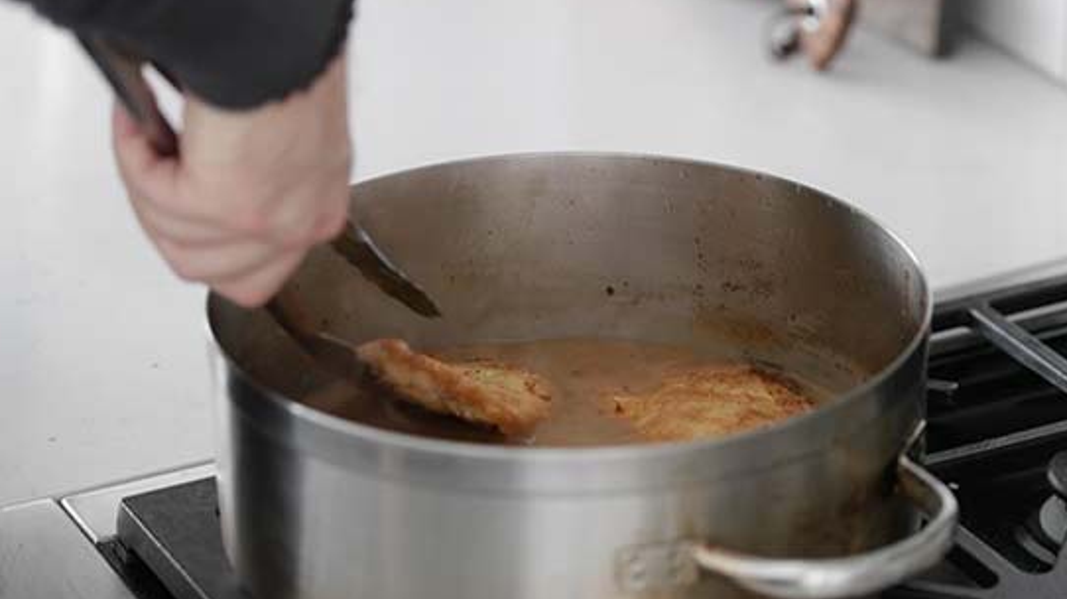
- Tell me how long the pot rim is, end to end. I need it in meters. Answer in JSON.
- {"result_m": 0.26}
- Compare the depth of the pot rim and the fried chicken cutlet at (711,402). Which is farther? Answer in JSON.
- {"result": "fried chicken cutlet"}
- I need the actual distance from the pot rim at (595,452) to the fried chicken cutlet at (711,402), not the on-screen one. I need it in meters. Answer in JSON.
- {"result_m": 0.23}
